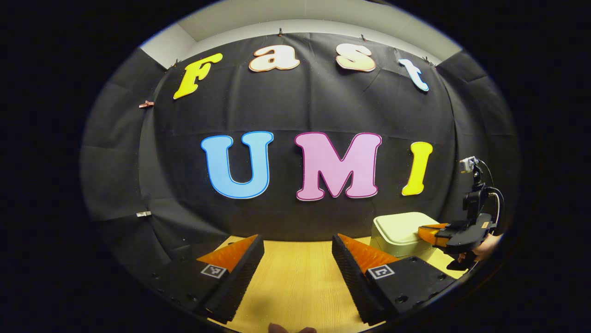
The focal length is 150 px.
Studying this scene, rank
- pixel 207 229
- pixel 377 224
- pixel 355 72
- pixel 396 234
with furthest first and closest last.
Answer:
pixel 207 229, pixel 355 72, pixel 377 224, pixel 396 234

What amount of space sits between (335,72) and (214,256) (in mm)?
716

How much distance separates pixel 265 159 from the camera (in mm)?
546

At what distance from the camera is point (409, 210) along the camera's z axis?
1.822 ft

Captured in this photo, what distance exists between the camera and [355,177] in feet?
1.805

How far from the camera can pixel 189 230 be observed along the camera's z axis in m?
0.643

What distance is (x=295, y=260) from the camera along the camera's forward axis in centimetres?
55.4

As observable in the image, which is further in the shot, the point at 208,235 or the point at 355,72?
the point at 208,235

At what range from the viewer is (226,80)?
19.91 inches

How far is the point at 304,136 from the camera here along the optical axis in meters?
0.523

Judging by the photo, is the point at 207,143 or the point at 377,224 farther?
the point at 207,143

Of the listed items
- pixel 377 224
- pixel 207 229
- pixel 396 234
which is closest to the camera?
pixel 396 234

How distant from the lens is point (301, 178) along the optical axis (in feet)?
1.848

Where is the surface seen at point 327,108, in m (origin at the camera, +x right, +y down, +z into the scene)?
(0.119, -0.272, 0.505)

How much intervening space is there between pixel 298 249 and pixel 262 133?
0.626 m

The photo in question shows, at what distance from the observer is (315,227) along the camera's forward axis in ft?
2.123

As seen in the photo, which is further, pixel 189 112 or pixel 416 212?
pixel 189 112

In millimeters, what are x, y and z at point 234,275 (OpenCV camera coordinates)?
(-39, 75, 66)

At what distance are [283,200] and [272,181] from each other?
10.1 centimetres

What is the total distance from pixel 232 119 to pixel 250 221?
0.536 metres

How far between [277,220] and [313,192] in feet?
0.769

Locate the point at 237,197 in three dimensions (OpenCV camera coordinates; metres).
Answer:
(-0.251, 0.123, 0.589)

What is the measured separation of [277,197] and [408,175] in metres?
0.587
